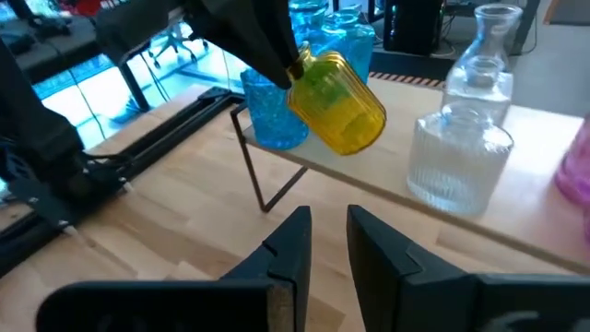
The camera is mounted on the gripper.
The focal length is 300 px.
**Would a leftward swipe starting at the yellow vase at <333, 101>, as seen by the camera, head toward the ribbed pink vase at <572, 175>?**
No.

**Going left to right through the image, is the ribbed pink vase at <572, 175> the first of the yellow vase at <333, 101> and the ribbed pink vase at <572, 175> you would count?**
No.

